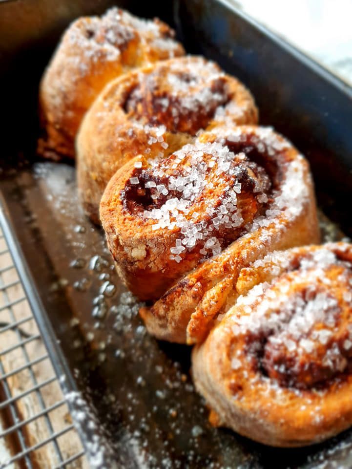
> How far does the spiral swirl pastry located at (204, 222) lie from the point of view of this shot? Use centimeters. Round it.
23 cm
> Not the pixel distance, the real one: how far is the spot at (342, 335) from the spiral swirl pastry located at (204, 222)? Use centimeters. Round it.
6 cm
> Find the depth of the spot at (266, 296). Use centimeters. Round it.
22 cm
